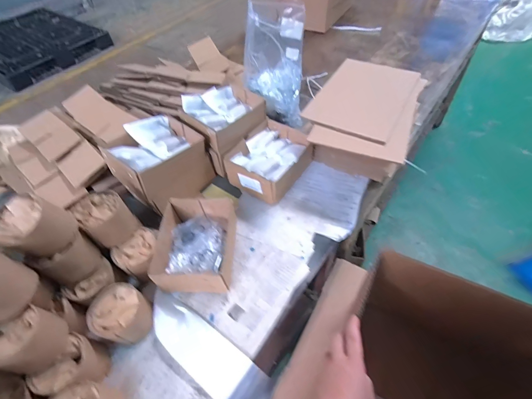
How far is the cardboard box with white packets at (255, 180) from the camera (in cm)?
75.5
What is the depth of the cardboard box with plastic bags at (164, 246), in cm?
62.6
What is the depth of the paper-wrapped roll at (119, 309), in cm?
56.2
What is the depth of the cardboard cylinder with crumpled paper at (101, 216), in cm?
60.9
